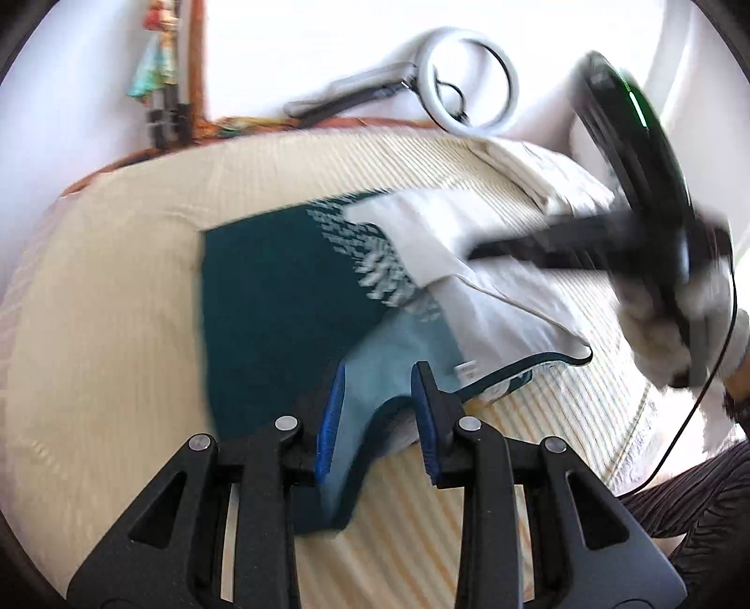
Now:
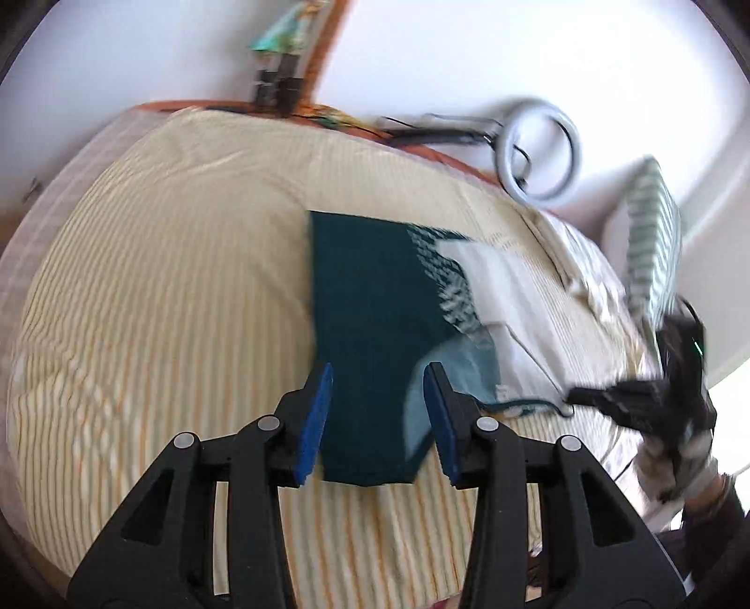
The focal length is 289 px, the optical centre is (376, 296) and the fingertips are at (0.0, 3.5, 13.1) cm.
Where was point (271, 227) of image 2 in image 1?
[166, 263]
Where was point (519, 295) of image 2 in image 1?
[474, 234]
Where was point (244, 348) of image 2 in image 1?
[147, 399]
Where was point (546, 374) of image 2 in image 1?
[540, 315]
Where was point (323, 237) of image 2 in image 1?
[213, 254]
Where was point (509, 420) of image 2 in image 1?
[491, 406]
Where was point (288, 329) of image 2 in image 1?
[181, 367]
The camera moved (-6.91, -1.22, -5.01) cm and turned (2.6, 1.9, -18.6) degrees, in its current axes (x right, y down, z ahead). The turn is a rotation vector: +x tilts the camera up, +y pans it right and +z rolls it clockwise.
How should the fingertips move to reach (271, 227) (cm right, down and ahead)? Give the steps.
Match in image 1: (166, 263)
Lens distortion: too large to triangulate
Estimated depth: about 23.6 cm
Right of the camera: about -9.2 cm
Down from the camera: about -6.1 cm
Offset = (right, down, depth) - fingertips = (-9.2, -6.1, 23.6) - (0.0, 3.5, 13.1) = (-9.2, -9.6, 10.5) cm
Between the fingers? no
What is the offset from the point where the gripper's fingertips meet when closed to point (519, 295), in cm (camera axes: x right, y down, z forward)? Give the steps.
Match in image 1: (474, 234)
Lens distortion: too large to triangulate
Estimated depth: about 29.7 cm
Right of the camera: about 16.1 cm
Down from the camera: about -0.2 cm
Offset = (right, down, depth) - fingertips = (16.1, -0.2, 29.7) - (0.0, 3.5, 13.1) = (16.1, -3.7, 16.6) cm
Between the fingers? no
